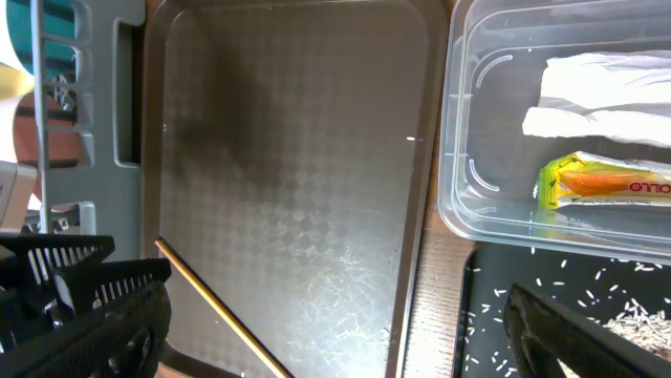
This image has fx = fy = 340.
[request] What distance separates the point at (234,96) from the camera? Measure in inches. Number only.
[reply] 13.2
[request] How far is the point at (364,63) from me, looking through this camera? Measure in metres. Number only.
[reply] 0.288
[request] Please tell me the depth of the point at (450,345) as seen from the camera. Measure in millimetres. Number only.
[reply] 285
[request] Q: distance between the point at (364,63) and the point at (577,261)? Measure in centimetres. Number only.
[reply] 22.5
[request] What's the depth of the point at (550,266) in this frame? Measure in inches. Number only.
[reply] 10.0
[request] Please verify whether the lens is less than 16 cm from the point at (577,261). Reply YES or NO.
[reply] NO.
